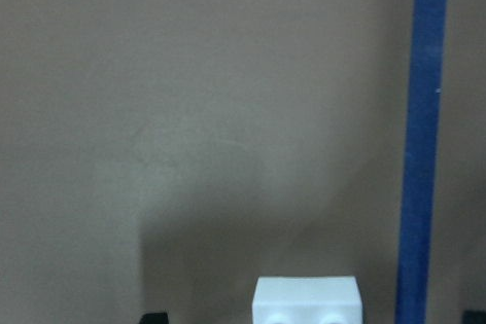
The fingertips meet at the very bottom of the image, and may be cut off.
<question>Give the lateral move that would center the gripper on the white block. Give it in centimetres.</question>
<answer>0.5 to the left</answer>
